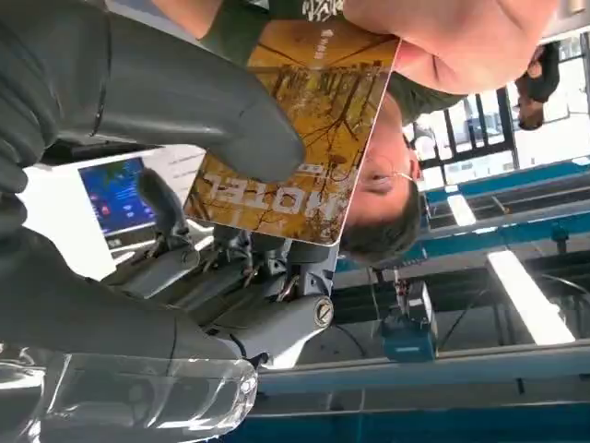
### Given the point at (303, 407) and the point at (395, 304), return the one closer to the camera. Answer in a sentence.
In the comparison between the point at (303, 407) and the point at (395, 304), the closer to the camera is the point at (395, 304).

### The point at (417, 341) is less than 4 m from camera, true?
Yes

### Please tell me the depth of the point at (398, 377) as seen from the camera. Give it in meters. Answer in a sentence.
Relative to the camera, the point at (398, 377) sits at a depth of 2.15 m.

